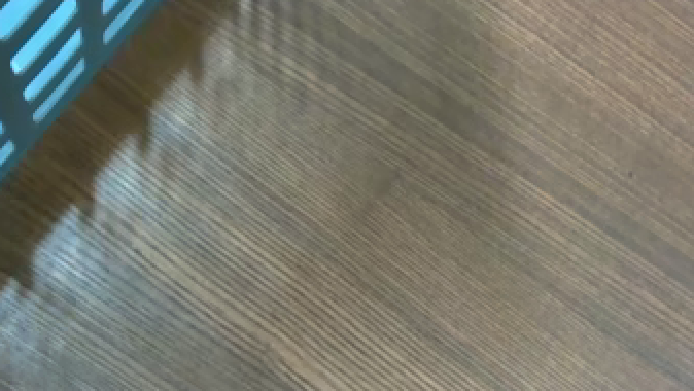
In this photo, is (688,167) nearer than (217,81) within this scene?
No

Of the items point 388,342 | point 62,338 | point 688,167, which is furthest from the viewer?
point 688,167

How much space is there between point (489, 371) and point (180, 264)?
13.8 centimetres

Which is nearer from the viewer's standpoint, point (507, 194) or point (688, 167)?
point (507, 194)

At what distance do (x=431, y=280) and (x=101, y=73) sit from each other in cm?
16.6

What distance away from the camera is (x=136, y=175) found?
27.6cm

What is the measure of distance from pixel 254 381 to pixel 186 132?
0.108 meters

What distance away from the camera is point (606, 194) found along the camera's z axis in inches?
12.54

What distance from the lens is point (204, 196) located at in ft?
0.915

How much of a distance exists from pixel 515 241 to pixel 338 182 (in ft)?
0.278

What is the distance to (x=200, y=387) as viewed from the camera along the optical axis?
0.848 feet

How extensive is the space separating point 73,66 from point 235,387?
0.437 ft

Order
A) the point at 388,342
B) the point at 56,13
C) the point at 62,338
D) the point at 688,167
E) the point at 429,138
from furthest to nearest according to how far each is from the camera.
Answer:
the point at 688,167
the point at 429,138
the point at 388,342
the point at 62,338
the point at 56,13

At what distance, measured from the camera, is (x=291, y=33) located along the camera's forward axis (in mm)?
306

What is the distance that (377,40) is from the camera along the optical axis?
315mm

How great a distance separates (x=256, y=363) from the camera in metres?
0.265

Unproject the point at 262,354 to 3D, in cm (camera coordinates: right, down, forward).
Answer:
(-3.4, 6.5, 26.7)

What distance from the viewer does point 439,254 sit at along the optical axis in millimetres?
293

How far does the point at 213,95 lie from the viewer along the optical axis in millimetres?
291

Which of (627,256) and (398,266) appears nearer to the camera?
(398,266)

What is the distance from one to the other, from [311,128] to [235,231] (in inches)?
2.25

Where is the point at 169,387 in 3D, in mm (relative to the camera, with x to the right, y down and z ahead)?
(-69, 75, 256)

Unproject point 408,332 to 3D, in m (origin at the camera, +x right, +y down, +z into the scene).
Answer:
(0.026, 0.058, 0.281)
